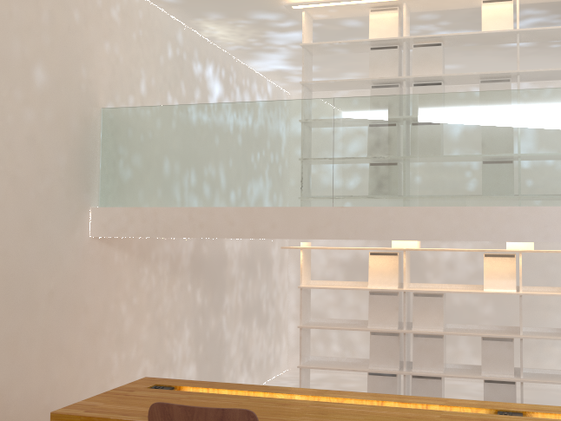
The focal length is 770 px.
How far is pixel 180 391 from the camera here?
10.6 ft

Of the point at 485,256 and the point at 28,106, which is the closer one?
the point at 28,106

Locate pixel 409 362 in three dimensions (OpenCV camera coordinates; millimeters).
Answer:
(1076, 1267, 6485)

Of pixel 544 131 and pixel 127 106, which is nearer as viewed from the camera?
pixel 544 131

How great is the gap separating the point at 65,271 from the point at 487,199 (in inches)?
116

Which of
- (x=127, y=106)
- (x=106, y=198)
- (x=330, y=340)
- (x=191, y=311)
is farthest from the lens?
(x=330, y=340)

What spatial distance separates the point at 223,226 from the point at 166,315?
1904mm

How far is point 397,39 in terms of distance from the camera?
6312 mm

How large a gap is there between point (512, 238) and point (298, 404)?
7.91 feet

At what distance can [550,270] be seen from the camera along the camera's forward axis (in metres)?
9.85

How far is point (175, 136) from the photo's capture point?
5.69 m

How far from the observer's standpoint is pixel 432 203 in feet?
16.9

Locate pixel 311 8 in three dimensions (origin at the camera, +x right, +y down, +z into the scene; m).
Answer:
(0.26, -1.74, 6.56)

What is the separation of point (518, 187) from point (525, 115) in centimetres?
47

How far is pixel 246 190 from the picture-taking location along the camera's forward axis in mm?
5520

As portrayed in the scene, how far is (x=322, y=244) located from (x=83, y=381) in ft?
18.0

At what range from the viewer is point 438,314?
6.24 meters

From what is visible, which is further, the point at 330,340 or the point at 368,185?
the point at 330,340

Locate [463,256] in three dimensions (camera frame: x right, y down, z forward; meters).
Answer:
(2.40, 0.60, 10.17)

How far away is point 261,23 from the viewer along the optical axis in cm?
736

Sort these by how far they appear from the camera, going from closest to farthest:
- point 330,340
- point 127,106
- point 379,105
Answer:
point 379,105 → point 127,106 → point 330,340

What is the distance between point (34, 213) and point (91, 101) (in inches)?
43.4

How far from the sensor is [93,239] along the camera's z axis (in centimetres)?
580
